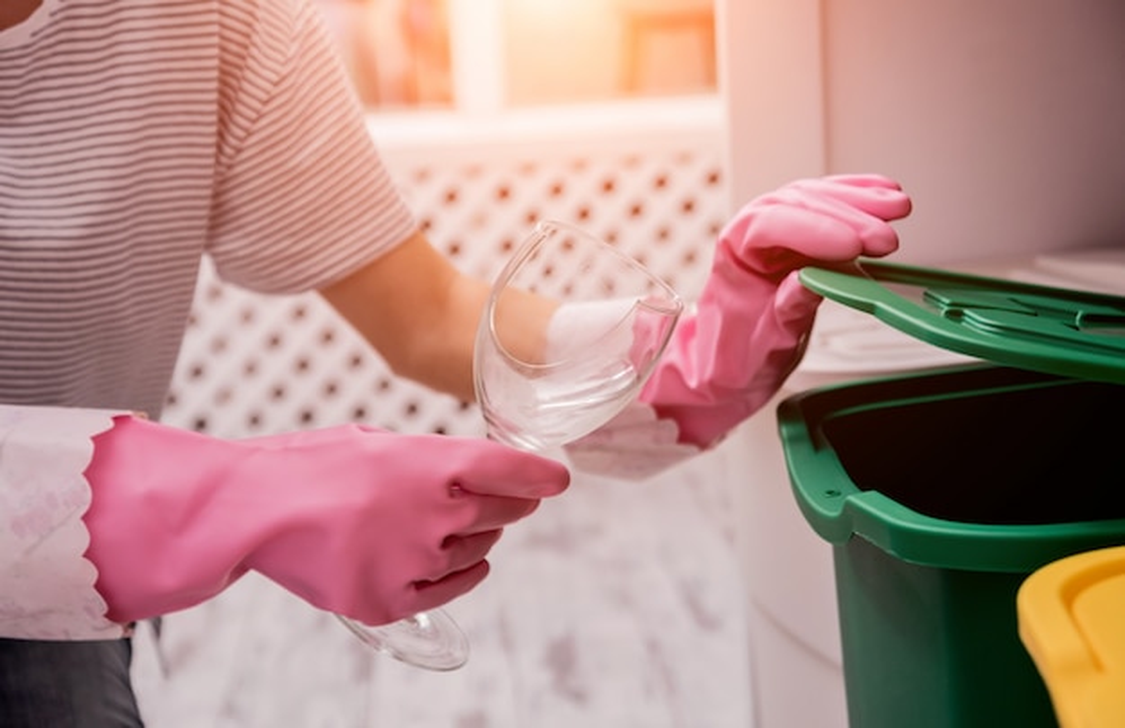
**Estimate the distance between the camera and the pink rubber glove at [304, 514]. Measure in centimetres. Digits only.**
82.5

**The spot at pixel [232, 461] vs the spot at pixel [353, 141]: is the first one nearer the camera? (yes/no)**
yes

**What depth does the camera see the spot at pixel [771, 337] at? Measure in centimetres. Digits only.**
93.0

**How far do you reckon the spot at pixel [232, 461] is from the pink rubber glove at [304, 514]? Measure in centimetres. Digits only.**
4.4

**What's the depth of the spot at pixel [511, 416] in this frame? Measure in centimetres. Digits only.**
83.4

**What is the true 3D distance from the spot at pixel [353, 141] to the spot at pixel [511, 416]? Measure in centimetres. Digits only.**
28.6

